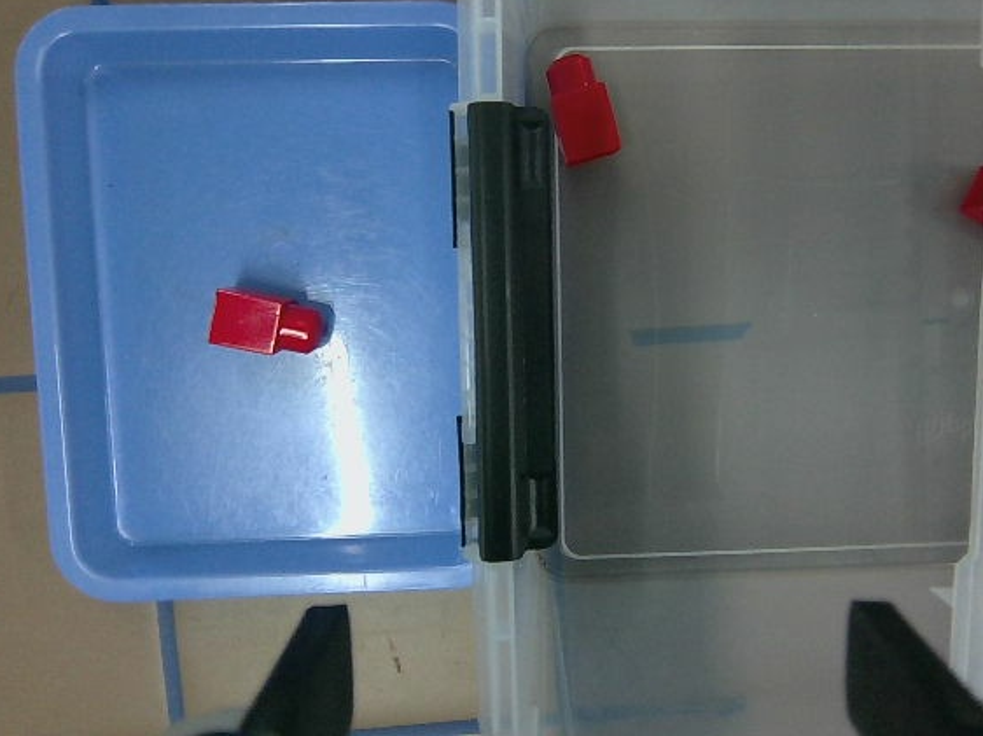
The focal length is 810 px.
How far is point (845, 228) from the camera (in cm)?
48.9
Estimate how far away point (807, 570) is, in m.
0.508
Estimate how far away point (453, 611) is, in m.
0.499
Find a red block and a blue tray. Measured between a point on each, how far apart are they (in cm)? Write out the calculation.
Red block: pixel (263, 324), depth ≈ 45.1 cm
Blue tray: pixel (212, 145), depth ≈ 47.0 cm
Offset in the image plane ≈ 11.0 cm
Depth offset = 47.0 - 45.1 = 1.9 cm
Straight-line distance = sqrt(offset in the image plane^2 + depth offset^2) = sqrt(11.0^2 + 1.9^2) = 11.2 cm
